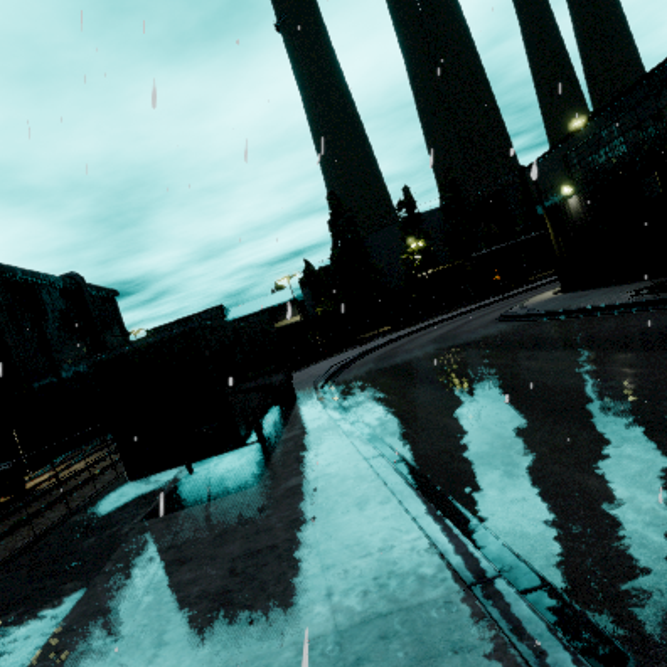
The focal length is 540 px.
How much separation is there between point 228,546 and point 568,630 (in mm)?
5028

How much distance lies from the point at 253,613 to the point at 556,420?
6.92 m

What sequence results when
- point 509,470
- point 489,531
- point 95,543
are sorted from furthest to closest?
1. point 95,543
2. point 509,470
3. point 489,531

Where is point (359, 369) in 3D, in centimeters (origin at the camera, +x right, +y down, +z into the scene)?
(140, 230, 3214)

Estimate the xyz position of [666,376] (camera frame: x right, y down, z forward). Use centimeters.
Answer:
(619, 89, 1096)

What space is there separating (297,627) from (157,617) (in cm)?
216

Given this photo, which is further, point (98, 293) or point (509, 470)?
point (98, 293)

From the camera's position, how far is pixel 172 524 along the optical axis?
10013 mm

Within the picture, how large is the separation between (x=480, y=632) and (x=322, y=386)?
936 inches

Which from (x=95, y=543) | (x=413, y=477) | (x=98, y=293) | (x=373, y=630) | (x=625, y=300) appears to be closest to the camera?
(x=373, y=630)

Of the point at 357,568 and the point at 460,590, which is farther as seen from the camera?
the point at 357,568

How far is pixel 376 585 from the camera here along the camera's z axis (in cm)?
544

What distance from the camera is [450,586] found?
503 cm

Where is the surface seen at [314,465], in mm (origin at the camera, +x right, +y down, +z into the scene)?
(-445, 2851, 11271)

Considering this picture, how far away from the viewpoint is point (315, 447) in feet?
42.9

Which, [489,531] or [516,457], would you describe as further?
[516,457]

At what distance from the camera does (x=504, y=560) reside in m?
5.65

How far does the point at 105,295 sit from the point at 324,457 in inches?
2257

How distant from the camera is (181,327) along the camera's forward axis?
36.3 feet

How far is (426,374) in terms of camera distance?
2130cm

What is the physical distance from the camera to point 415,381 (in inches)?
808

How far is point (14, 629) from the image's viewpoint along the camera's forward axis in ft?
25.6

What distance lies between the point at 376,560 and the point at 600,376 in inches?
336
